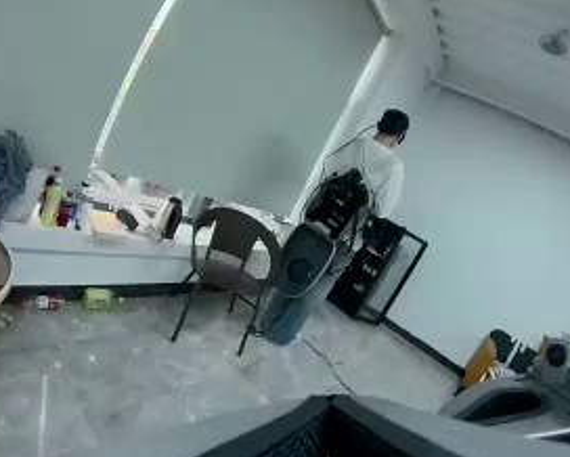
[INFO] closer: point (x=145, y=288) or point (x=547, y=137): point (x=145, y=288)
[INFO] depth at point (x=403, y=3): 7 ft
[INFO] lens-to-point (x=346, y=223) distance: 5 ft
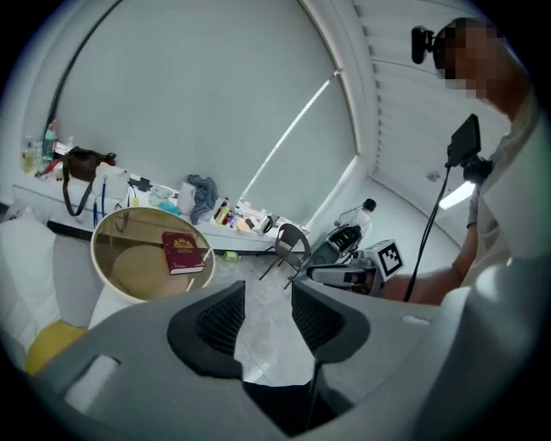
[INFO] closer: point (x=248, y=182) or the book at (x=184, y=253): the book at (x=184, y=253)
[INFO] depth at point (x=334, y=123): 5 ft
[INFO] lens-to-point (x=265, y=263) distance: 6 ft
